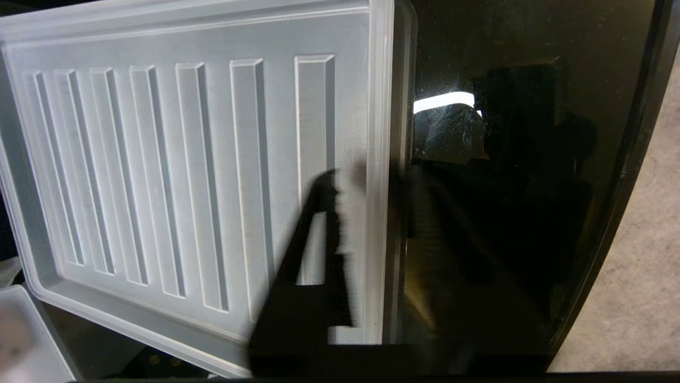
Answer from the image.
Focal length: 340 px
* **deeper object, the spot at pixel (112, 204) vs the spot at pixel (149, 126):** the spot at pixel (112, 204)
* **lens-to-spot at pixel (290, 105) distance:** 5.6 in
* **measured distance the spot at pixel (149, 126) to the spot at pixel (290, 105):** 3.3 in
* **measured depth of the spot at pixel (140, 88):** 6.6 in
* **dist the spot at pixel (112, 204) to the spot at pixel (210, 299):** 3.2 in
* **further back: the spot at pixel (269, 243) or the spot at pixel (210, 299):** the spot at pixel (210, 299)
